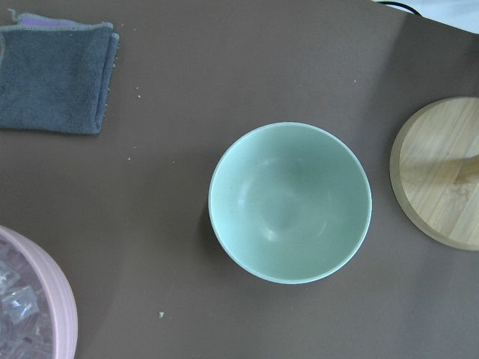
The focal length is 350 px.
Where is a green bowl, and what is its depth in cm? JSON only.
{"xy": [290, 203], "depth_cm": 33.5}
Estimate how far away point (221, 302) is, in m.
0.329
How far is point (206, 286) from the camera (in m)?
0.332
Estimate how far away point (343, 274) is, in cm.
32.9
